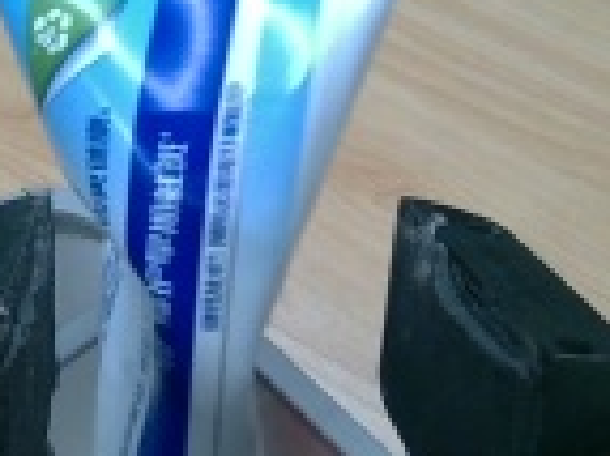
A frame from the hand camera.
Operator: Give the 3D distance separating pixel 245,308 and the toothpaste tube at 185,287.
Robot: 0.3 in
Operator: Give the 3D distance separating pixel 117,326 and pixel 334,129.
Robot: 1.5 in
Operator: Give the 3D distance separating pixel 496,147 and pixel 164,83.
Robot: 9.8 in
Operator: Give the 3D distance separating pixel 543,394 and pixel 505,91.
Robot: 11.9 in
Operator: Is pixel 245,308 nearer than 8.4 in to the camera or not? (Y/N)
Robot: Y
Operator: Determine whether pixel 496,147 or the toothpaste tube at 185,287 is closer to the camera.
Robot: the toothpaste tube at 185,287
